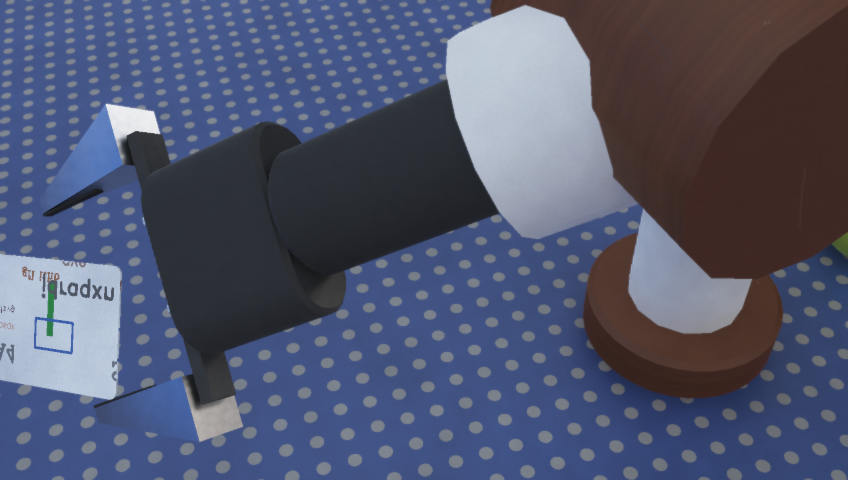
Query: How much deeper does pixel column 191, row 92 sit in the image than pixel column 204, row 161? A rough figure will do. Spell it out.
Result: forty-eight centimetres
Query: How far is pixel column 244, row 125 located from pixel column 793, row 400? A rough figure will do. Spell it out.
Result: forty-eight centimetres
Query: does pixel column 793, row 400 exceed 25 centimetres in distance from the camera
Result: yes
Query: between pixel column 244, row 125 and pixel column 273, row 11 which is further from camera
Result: pixel column 273, row 11
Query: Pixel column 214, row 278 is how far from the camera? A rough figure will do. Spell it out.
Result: thirty-two centimetres
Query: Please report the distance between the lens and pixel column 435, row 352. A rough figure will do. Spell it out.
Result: sixty centimetres
